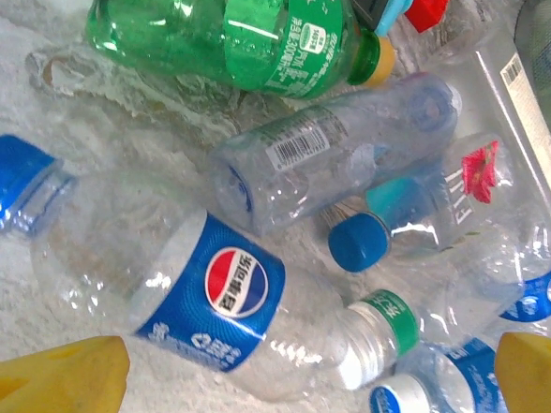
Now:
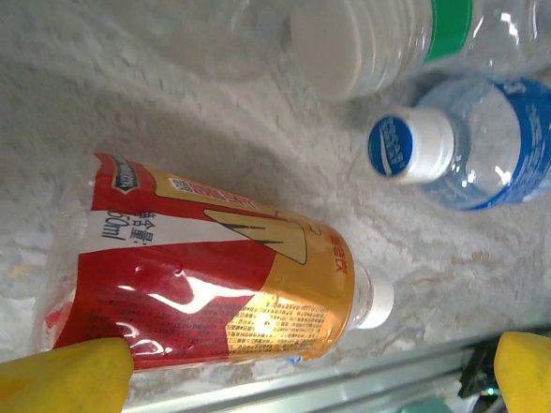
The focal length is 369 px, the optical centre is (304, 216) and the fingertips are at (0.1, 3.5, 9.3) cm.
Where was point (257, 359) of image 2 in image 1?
out of view
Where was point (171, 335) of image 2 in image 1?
out of view
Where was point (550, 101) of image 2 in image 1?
[484, 356]
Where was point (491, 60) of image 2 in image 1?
[436, 341]
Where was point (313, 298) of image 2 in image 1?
out of view
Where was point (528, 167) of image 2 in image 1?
[483, 409]
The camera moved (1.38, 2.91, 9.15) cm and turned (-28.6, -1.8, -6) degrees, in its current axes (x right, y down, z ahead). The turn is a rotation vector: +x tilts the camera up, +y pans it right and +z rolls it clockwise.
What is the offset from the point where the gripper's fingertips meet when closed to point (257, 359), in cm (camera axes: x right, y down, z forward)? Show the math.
Match in image 1: out of view, so can't triangulate
Estimated depth: about 11.8 cm
Right of the camera = (x - centre x) * depth / focal length = (257 - 304) * 11.8 / 369 = -1.5 cm
Down from the camera = (y - centre y) * depth / focal length = (359 - 216) * 11.8 / 369 = 4.6 cm
From the fingertips = (right, down, depth) - fingertips = (-1.5, 4.6, 11.8) - (0.1, 3.5, 9.3) = (-1.6, 1.1, 2.5) cm
Would closing now pinch that exact spot? no
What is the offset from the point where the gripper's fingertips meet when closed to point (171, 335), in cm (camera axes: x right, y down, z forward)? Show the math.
Match in image 1: out of view, so can't triangulate
Estimated depth: about 9.5 cm
Right of the camera = (x - centre x) * depth / focal length = (171 - 304) * 9.5 / 369 = -3.4 cm
Down from the camera = (y - centre y) * depth / focal length = (335 - 216) * 9.5 / 369 = 3.1 cm
From the fingertips = (right, down, depth) - fingertips = (-3.4, 3.1, 9.5) - (0.1, 3.5, 9.3) = (-3.5, -0.4, 0.2) cm
Would closing now pinch that exact spot? maybe
